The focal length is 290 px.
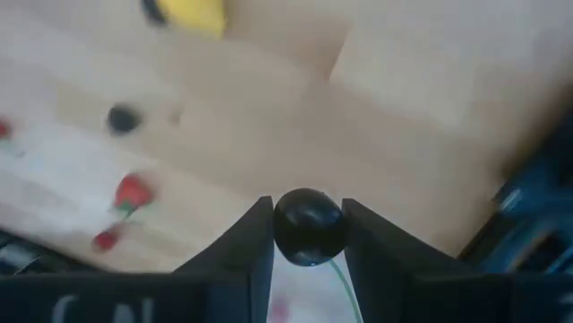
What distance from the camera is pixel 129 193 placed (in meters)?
0.300

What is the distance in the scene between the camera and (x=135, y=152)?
0.303m

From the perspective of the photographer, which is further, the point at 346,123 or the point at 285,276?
the point at 285,276

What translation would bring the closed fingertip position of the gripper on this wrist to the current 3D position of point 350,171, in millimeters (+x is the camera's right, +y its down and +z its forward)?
(49, -9, 162)

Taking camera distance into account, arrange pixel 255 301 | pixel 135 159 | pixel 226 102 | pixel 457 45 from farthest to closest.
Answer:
1. pixel 135 159
2. pixel 226 102
3. pixel 457 45
4. pixel 255 301

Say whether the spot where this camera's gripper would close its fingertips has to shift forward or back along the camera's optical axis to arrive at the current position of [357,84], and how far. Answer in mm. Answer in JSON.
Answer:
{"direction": "forward", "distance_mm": 132}

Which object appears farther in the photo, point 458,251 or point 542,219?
point 458,251

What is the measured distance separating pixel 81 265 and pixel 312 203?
426 millimetres

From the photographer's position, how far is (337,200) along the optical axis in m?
0.286

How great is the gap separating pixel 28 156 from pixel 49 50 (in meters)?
0.135

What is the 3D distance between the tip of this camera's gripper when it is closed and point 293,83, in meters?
0.163

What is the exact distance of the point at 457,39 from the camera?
0.215 m

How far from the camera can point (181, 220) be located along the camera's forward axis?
1.082 feet

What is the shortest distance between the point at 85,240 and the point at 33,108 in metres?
0.173

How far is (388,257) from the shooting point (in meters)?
0.067

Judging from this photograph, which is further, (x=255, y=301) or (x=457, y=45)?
(x=457, y=45)

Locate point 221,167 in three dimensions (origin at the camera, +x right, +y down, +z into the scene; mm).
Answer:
(-66, 5, 293)

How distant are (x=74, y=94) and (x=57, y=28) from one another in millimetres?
60

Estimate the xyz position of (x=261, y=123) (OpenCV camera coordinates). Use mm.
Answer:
(-23, -35, 267)

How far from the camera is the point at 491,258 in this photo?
259 mm

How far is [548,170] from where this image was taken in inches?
8.60

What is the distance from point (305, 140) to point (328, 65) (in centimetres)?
6.8

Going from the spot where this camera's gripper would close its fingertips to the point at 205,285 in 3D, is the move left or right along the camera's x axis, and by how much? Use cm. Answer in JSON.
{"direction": "left", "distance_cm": 2.1}

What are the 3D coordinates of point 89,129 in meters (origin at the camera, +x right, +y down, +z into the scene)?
(-0.206, -0.034, 0.301)

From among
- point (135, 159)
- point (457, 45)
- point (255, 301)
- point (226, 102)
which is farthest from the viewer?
point (135, 159)

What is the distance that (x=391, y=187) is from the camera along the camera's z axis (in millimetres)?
271

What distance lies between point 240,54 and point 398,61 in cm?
13.0
